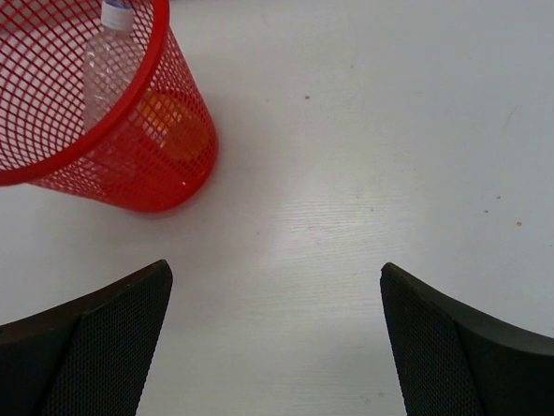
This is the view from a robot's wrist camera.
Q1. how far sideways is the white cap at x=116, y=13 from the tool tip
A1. left: 175 mm

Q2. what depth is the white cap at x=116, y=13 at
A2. 373 mm

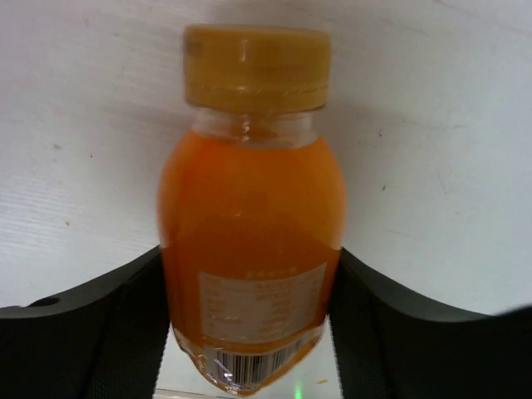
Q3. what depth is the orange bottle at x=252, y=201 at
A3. 90 mm

